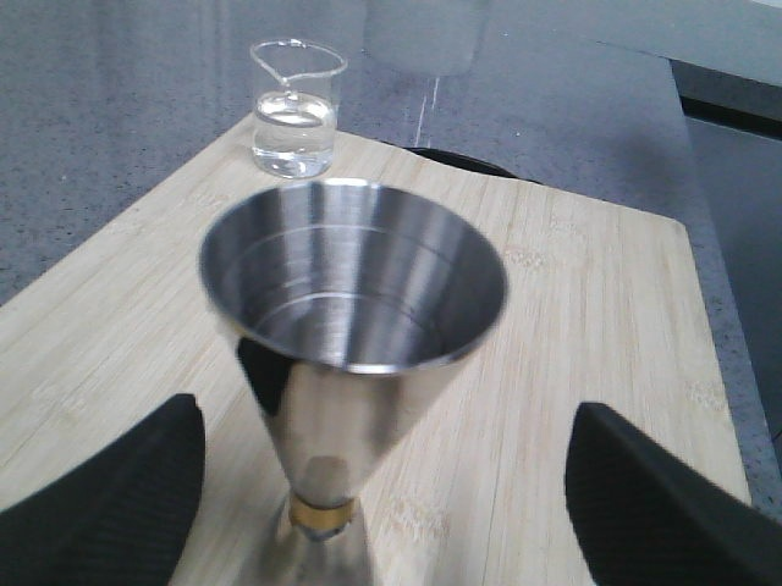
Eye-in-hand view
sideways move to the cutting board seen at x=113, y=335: 102 mm to the left
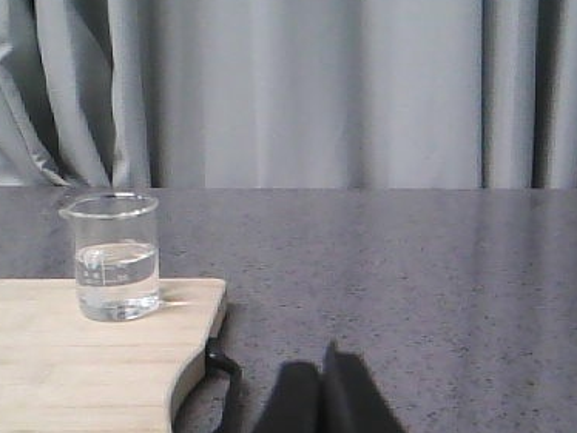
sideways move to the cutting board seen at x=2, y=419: 131 mm to the left
